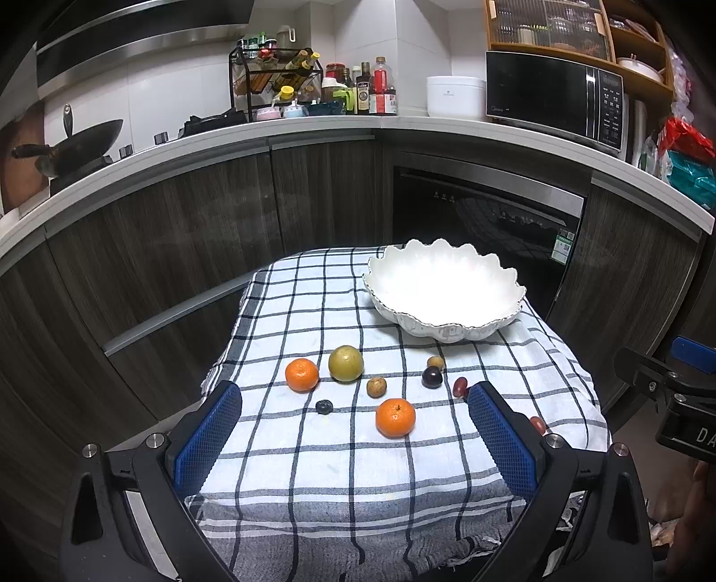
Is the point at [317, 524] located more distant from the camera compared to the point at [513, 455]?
Yes
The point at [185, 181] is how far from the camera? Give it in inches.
Roughly 19.1 inches
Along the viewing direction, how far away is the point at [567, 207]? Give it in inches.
Roughly 17.9 inches
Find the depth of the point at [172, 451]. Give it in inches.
Roughly 2.4 inches
